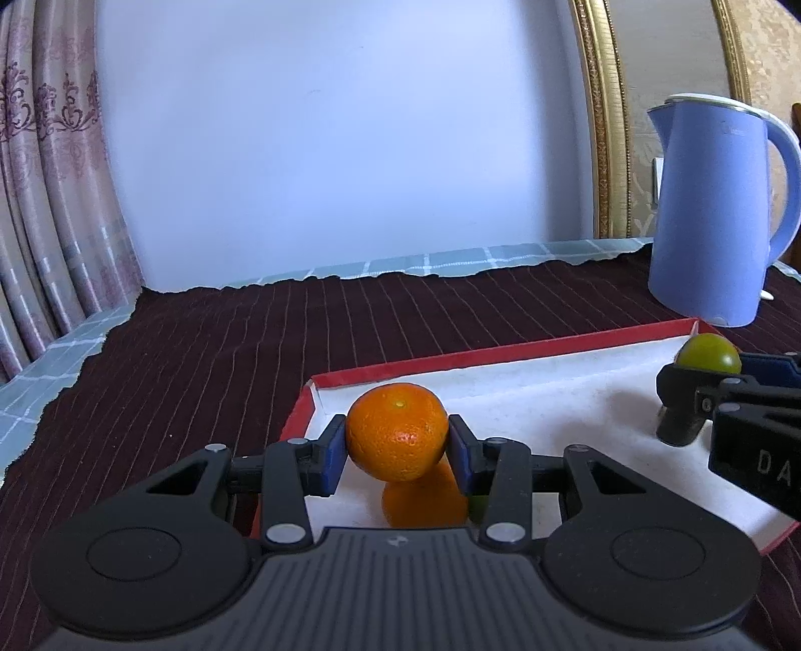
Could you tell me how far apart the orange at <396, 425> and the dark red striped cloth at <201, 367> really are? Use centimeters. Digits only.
30.0
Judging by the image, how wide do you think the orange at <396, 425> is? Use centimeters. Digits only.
3.7
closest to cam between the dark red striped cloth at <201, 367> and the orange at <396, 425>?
orange
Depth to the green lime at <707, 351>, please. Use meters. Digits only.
0.118
